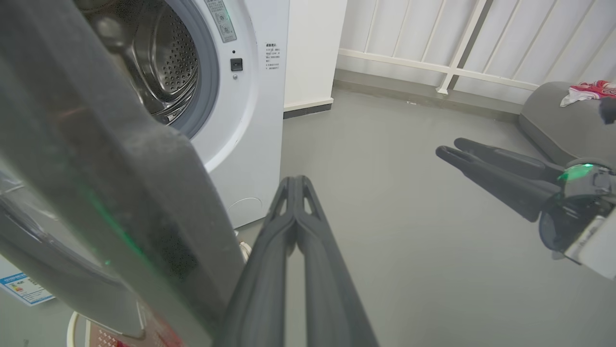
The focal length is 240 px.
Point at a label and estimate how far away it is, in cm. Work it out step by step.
Pixel: (272, 51)
Edge pixels: (273, 43), (273, 69)
Span in the image = 69 - 43 = 26 px
Physical span ≈ 4.6 cm
Distance from the camera = focal length × physical span / span in the image = 240 × 4.6 / 26 = 42.5 cm
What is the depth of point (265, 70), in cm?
45.1
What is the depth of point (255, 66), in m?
0.445
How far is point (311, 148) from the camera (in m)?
1.105
